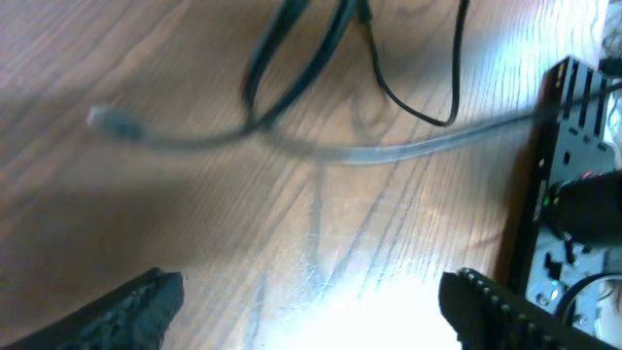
What's the depth to pixel <51, 211>?
Approx. 23.5 cm.
Please tell me the depth of pixel <368, 186> as seen from the camera.
Approx. 29.5 cm.
I'm checking: pixel <603, 298> further than 70 cm from the camera? Reply YES or NO.
NO.
Estimate the camera's range to pixel <61, 255>.
Approx. 22.9 cm.
Which is closer to where the photo was taken from, pixel <384, 60> or pixel <327, 249>?
Pixel <327, 249>.
